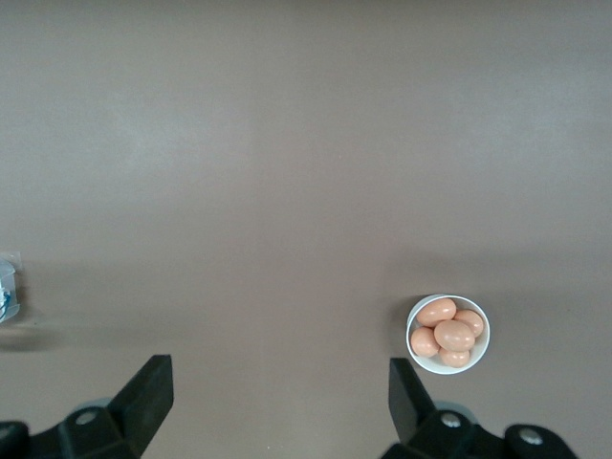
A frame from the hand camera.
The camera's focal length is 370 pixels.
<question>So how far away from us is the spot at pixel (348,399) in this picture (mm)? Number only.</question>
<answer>595</answer>
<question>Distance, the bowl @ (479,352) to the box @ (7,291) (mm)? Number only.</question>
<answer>713</answer>
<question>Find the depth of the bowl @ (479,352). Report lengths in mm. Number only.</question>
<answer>535</answer>
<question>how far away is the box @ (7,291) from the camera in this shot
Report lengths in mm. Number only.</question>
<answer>558</answer>
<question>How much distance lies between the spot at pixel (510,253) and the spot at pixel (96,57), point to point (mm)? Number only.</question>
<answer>677</answer>
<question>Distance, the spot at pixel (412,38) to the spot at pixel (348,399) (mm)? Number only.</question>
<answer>555</answer>
